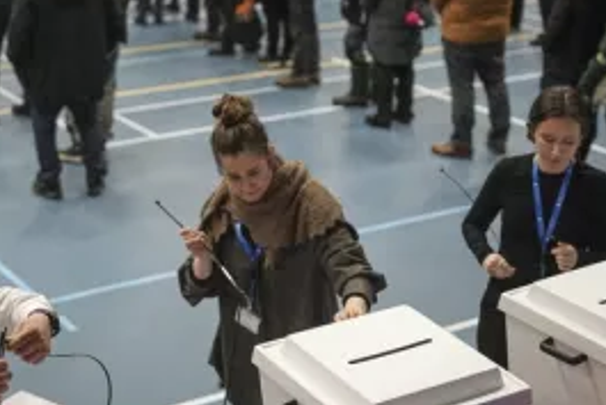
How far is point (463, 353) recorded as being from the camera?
316cm

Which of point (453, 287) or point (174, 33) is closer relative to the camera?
point (453, 287)

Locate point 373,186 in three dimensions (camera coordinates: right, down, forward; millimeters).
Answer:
(449, -104, 7948)

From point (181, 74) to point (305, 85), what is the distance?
1.14m

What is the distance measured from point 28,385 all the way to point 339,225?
231 cm

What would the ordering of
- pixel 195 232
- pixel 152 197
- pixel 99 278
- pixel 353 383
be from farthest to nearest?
pixel 152 197 > pixel 99 278 > pixel 195 232 > pixel 353 383

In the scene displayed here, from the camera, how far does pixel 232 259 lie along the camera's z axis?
3.74 meters

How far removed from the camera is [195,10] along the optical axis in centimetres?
1236

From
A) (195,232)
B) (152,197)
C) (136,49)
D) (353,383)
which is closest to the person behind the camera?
(353,383)

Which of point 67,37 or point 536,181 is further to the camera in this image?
point 67,37

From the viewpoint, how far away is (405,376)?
3024 millimetres

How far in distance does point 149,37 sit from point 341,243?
845cm

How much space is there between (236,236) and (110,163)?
4.72 m

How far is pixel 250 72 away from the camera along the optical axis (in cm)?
1057

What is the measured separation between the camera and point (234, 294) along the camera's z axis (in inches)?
148

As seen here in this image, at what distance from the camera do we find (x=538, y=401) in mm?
3627

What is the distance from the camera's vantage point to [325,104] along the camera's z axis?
9669 millimetres

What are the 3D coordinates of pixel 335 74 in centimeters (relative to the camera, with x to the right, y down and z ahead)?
(27, -110, 1063)

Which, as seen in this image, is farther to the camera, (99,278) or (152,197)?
(152,197)

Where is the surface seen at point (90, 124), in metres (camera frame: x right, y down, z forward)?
(-1.31, -0.48, 7.55)

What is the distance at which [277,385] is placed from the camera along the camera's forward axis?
3224mm

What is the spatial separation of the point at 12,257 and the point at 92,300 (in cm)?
76

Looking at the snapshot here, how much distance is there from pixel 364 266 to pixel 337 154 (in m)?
4.95
